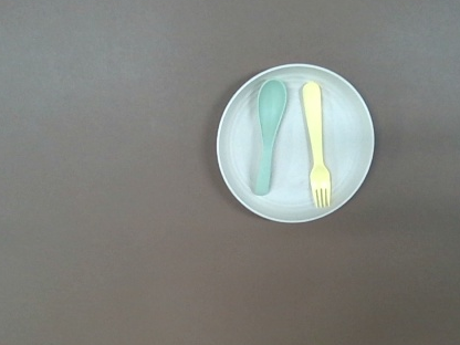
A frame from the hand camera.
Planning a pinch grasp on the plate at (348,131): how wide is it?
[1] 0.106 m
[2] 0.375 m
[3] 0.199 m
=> [3]
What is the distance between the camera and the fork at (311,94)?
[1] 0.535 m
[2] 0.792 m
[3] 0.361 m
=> [1]
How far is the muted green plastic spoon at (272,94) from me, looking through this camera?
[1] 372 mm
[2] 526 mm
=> [2]
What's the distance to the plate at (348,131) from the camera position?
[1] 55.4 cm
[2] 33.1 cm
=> [1]
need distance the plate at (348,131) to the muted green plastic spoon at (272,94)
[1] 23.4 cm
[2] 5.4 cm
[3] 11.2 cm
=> [3]
